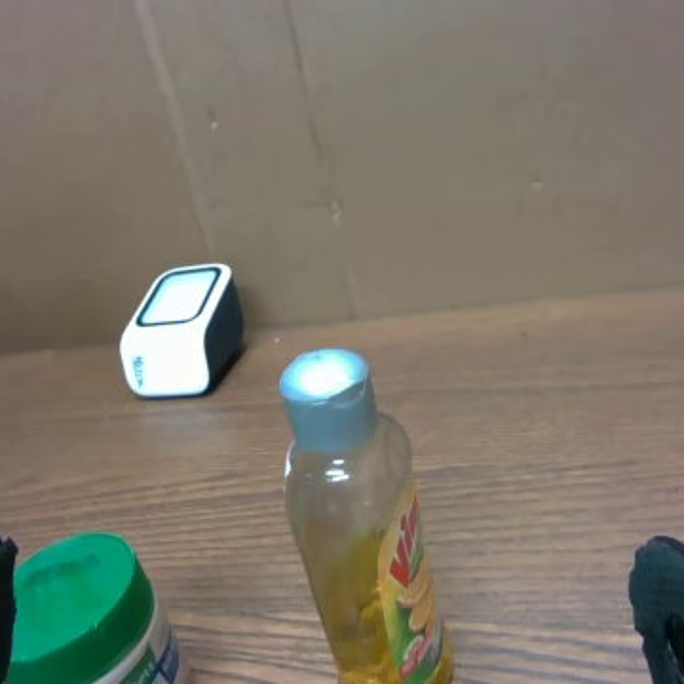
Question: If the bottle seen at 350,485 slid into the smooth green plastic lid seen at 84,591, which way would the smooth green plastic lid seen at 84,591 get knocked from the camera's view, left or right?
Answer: left

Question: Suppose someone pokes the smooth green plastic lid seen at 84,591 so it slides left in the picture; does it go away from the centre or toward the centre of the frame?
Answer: away from the centre

